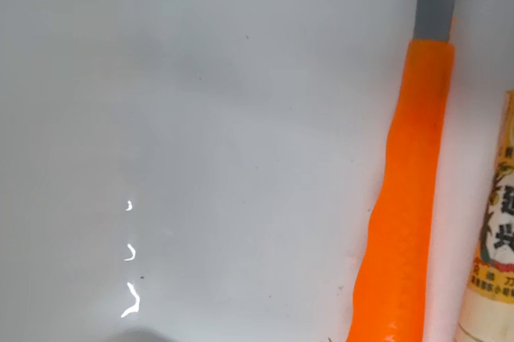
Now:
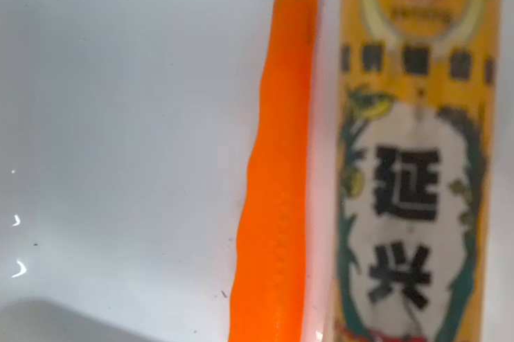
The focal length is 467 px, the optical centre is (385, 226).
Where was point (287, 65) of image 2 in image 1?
[420, 117]
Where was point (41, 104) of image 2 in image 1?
[156, 140]
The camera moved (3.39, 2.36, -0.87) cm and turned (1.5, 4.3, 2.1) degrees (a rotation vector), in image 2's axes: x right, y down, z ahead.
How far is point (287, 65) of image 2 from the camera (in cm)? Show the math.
Match in image 1: (420, 117)
Lens distortion: small, but non-square pixels can throw off triangulation
Estimated depth ≈ 16.8 cm
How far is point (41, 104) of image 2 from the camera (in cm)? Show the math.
Match in image 1: (156, 140)
Lens distortion: small, but non-square pixels can throw off triangulation
Estimated depth ≈ 19.6 cm
